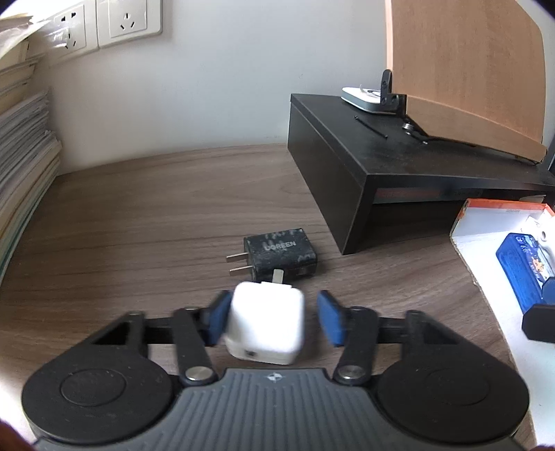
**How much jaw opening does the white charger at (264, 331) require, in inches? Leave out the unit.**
1.5

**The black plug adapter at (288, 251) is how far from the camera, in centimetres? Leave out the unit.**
17.5

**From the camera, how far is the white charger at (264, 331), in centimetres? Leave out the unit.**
11.9

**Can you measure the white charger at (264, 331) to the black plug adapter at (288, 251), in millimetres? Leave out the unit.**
67

